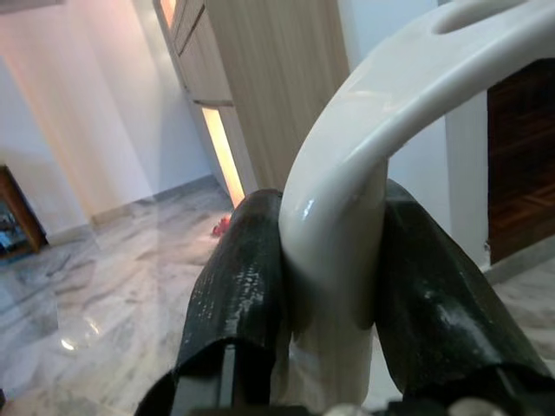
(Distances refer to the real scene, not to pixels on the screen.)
The direct distance between point [316, 14] and point [256, 34] works out to 8 in.
The camera is separated from point [383, 258] by 3 in.
Measured point to point, point [536, 45] and point [284, 209] are 2 in apart.
As the crow flies, point [230, 87] to point [383, 258] is 46 in.
Point [284, 209] has a depth from the camera of 3 in.
